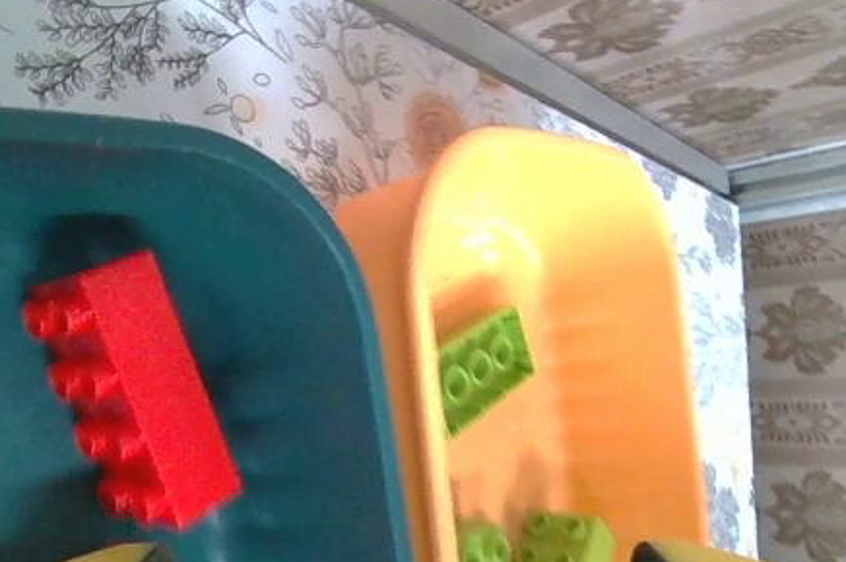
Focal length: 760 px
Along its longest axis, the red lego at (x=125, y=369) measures 63 mm.
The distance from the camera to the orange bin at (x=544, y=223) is 323 mm.
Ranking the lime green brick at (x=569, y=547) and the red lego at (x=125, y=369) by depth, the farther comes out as the lime green brick.
